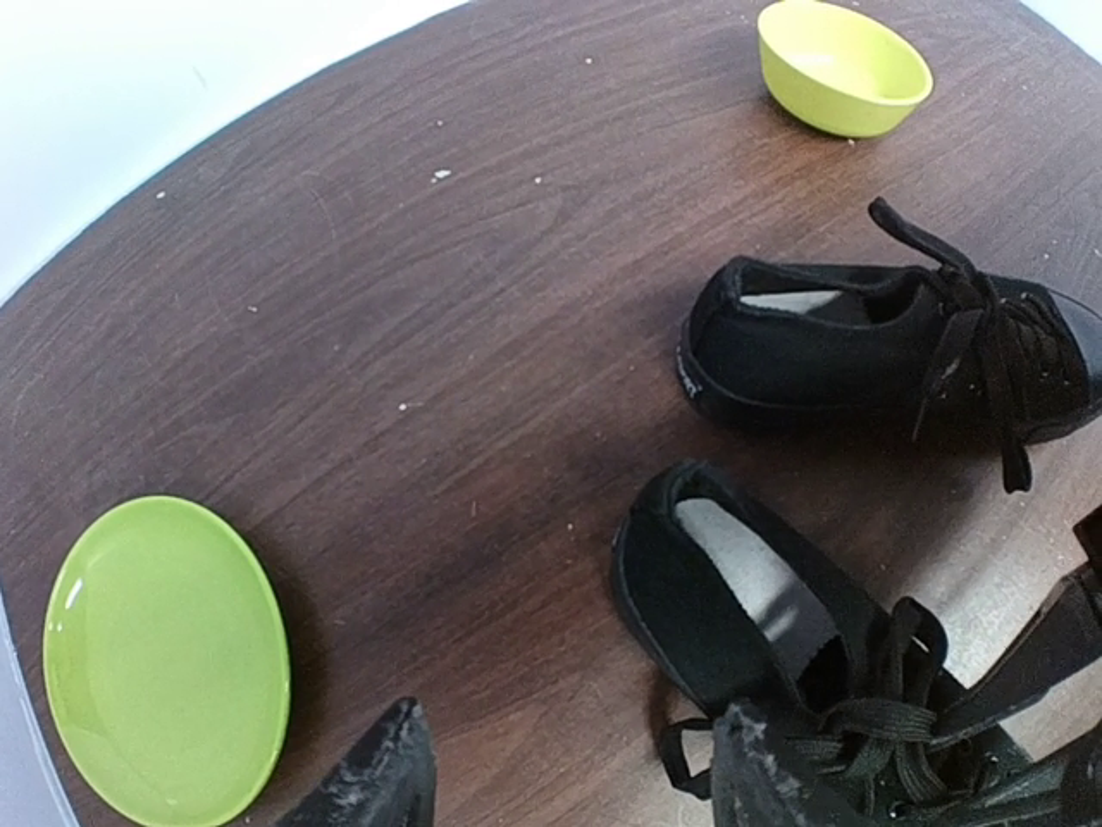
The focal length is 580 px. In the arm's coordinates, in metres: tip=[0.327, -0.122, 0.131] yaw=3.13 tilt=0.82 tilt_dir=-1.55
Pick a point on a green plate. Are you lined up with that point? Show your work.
Green plate: pixel (164, 655)
Going straight down, the gripper lands at: (583, 692)
Gap right in the picture ~ -0.189 m
Gap up in the picture ~ -0.003 m
Picture right, in the arm's axes = (cos(yaw), sin(yaw)) = (cos(3.13), sin(3.13)) = (-1.000, 0.012)
Picture up, in the arm's axes = (-sin(yaw), cos(yaw)) = (-0.012, -1.000)
Move = gap right * picture right + gap up * picture up = -0.189 * (-1.000, 0.012) + (-0.003) * (-0.012, -1.000) = (0.189, 0.001) m
Target = tip + move = (0.327, -0.122) + (0.189, 0.001) = (0.516, -0.121) m
Length of the move = sqrt(0.189**2 + 0.001**2) = 0.189 m
Lined up (within 0.02 m)? 0.189 >= 0.02, so no
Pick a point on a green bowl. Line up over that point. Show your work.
Green bowl: pixel (844, 66)
Going straight down, the gripper lands at: (583, 692)
Gap right in the picture ~ 0.180 m
Gap up in the picture ~ 0.359 m
Picture right, in the arm's axes = (cos(yaw), sin(yaw)) = (cos(3.13), sin(3.13)) = (-1.000, 0.012)
Picture up, in the arm's axes = (-sin(yaw), cos(yaw)) = (-0.012, -1.000)
Move = gap right * picture right + gap up * picture up = 0.180 * (-1.000, 0.012) + 0.359 * (-0.012, -1.000) = (-0.184, -0.357) m
Target = tip + move = (0.327, -0.122) + (-0.184, -0.357) = (0.143, -0.479) m
Length of the move = sqrt((-0.184)**2 + (-0.357)**2) = 0.402 m
Lined up to begin with (within 0.02 m)? 0.402 >= 0.02, so no
